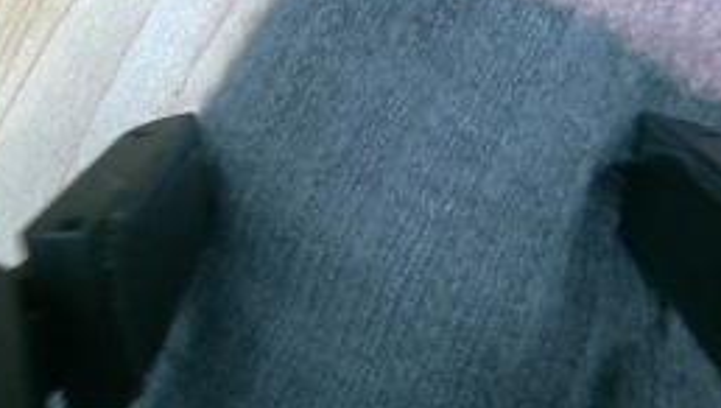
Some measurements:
Prompt: Give me the depth of point <627, 322>. Measure in metres.
Response: approximately 0.096 m

Prompt: How far is point <328, 401> from point <398, 9>, in metres?
Response: approximately 0.064 m

Prompt: Work out how far point <328, 401> is from the camera's viewpoint. Measure in metres.
Response: approximately 0.093 m

Prompt: Quick one: depth of point <398, 9>, in metres?
Response: approximately 0.101 m

Prompt: Range to point <537, 325>, in metres?
Response: approximately 0.094 m

Prompt: what depth is point <714, 197> at
Measure in metres.
Response: approximately 0.073 m

Prompt: How far is point <714, 197> from point <537, 325>, in metres?
Response: approximately 0.033 m

Prompt: Please report the distance between the lens and point <535, 191>. Measure in metres.
Response: approximately 0.096 m

